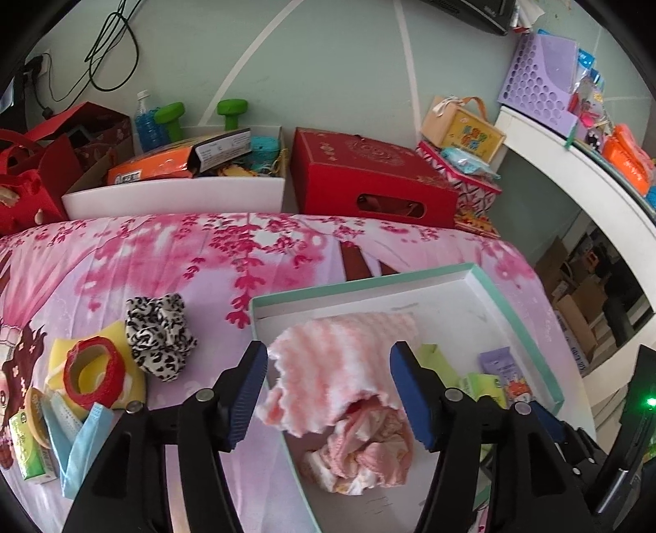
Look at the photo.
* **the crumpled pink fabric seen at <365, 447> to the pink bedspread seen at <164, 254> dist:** 10.7 inches
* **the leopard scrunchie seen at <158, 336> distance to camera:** 5.8 inches
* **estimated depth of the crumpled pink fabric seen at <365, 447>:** 5.1 inches
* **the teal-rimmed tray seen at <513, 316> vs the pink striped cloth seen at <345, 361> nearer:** the pink striped cloth
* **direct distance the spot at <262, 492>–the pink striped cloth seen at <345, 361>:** 4.6 inches
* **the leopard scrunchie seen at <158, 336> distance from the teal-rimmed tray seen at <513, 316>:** 14.6 inches
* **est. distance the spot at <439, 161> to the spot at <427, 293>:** 16.8 inches
